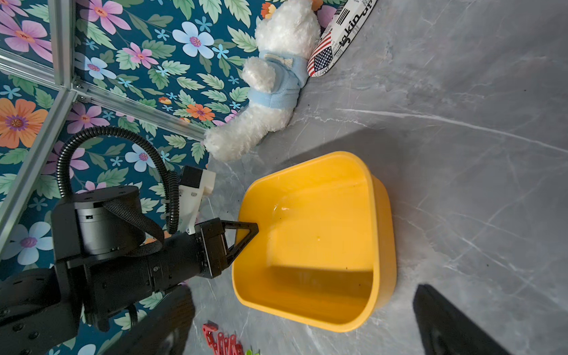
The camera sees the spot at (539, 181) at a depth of 16.7 centimetres.
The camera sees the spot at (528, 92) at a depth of 18.2 centimetres.
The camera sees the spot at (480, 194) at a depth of 19.5 centimetres.
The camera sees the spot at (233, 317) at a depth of 45.9 centimetres.
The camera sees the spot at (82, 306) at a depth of 22.2 centimetres.
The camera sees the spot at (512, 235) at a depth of 17.4 centimetres.
